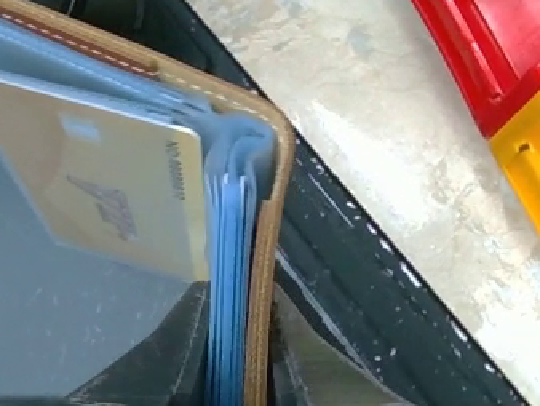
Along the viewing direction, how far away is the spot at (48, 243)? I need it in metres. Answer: Somewhere near 0.558 m.
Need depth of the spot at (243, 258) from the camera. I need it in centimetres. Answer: It's roughly 10.3 cm from the lens.
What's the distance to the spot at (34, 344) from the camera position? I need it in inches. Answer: The depth is 22.4 in.
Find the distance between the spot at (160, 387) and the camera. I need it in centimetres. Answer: 8.3 cm.
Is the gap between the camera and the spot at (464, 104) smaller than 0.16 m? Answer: No.
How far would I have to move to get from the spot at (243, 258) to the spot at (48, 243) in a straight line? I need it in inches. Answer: About 19.5 in, straight-line.
